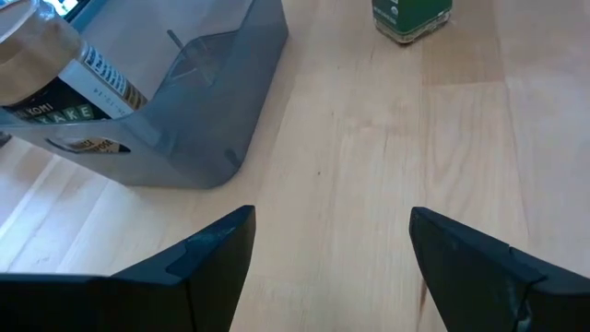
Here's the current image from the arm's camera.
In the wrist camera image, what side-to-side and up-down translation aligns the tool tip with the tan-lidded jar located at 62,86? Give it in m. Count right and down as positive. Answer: -0.135, -0.043
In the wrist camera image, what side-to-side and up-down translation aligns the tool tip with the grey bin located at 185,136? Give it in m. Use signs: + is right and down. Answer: -0.071, -0.016
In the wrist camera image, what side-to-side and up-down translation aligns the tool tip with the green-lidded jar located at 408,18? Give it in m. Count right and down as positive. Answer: 0.068, -0.083
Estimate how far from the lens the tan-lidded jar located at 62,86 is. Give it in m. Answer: 0.157
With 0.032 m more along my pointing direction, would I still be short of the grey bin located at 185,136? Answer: Yes.
